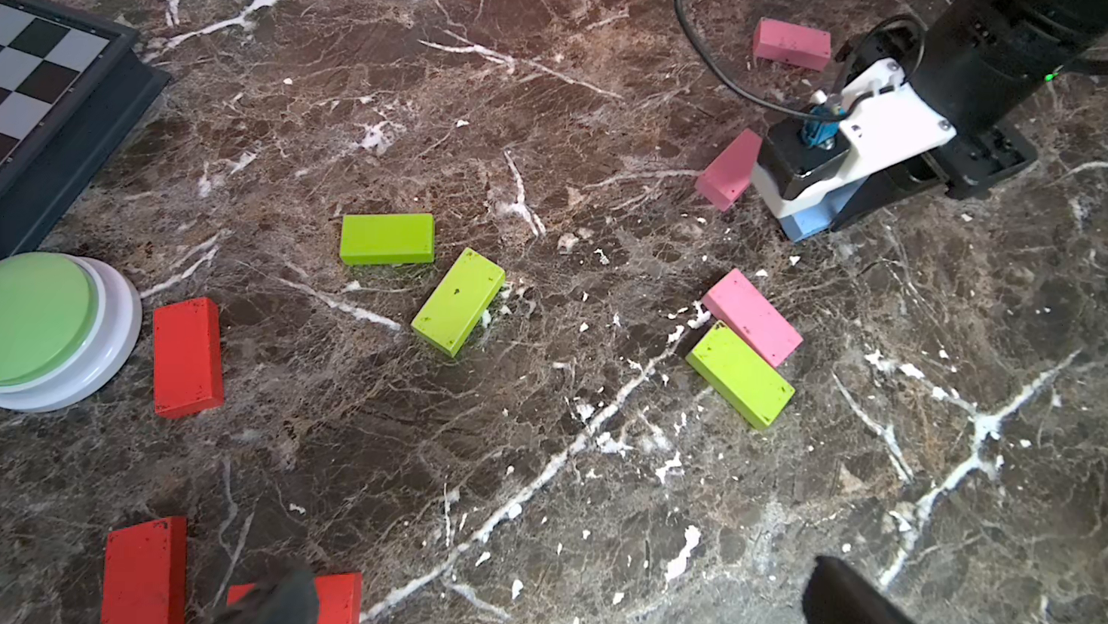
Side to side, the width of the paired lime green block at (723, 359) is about 3.4 cm.
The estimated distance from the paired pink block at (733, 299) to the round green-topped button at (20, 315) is 40.9 cm.
